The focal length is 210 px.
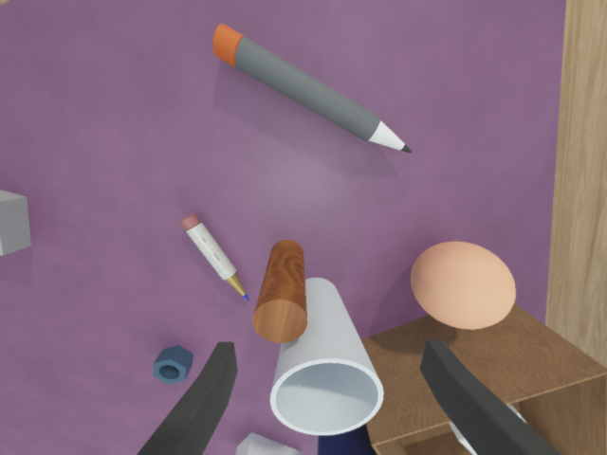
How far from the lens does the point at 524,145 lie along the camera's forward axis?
6.67 inches

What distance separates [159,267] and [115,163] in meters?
0.094

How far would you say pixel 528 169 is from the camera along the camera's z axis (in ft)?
0.577

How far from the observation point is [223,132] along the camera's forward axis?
6.34 inches

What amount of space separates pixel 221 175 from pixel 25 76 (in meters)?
0.141

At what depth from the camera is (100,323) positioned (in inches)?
8.56

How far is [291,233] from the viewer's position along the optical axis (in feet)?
0.622

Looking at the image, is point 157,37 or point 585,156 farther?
point 585,156

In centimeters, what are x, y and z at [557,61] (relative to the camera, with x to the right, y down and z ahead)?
(17.9, -11.7, 15.1)

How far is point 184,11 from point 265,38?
5.2 cm

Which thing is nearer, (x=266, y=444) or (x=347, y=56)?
(x=347, y=56)

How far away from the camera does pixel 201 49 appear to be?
14.4 centimetres

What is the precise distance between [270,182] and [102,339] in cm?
24.5

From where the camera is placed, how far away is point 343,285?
0.209 m

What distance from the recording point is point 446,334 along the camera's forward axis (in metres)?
0.199

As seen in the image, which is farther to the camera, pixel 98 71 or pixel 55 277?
pixel 55 277

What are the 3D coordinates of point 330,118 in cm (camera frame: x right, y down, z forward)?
(1.9, -7.5, 14.9)
